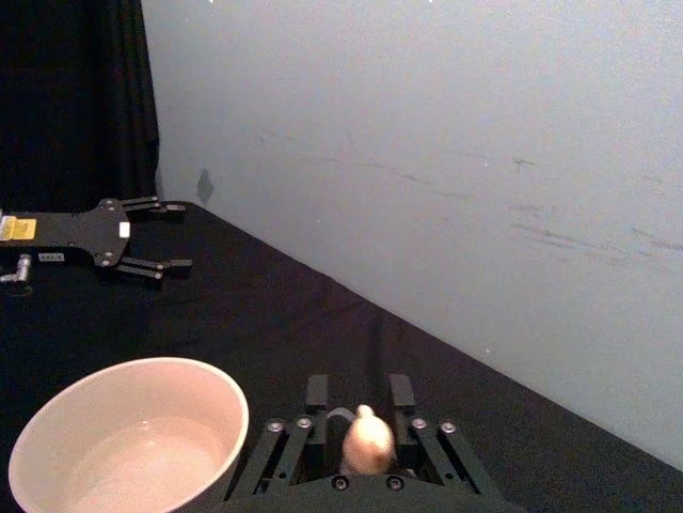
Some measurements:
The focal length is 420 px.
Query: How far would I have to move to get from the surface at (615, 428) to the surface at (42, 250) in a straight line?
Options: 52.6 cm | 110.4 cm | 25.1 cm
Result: 52.6 cm
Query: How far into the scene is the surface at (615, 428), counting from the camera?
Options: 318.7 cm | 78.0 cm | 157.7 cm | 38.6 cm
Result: 38.6 cm
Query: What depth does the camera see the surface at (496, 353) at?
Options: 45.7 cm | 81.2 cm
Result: 45.7 cm
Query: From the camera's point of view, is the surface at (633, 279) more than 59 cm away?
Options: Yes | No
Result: No
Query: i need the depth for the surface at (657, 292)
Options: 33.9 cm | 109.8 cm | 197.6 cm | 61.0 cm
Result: 33.9 cm
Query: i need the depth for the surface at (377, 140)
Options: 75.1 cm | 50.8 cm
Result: 50.8 cm
